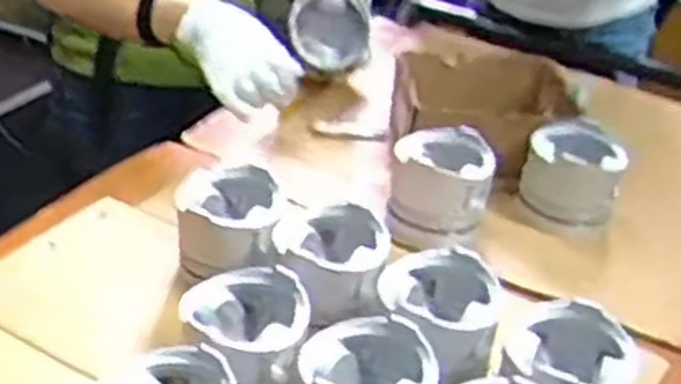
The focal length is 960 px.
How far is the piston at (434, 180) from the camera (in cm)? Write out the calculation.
Edges: (443, 126), (442, 246)
Actual span: about 12.9 cm
Span in pixels = sqrt((443 - 442)^2 + (246 - 126)^2) = 120 px
Depth = focal length * actual span / span in pixels = 960 * 12.9 / 120 = 103.2 cm
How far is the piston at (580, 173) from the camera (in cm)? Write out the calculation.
Edges: (521, 167), (627, 167)
Actual span: about 11.7 cm
Span in pixels = 627 - 521 = 106 px
Depth = focal length * actual span / span in pixels = 960 * 11.7 / 106 = 106.0 cm
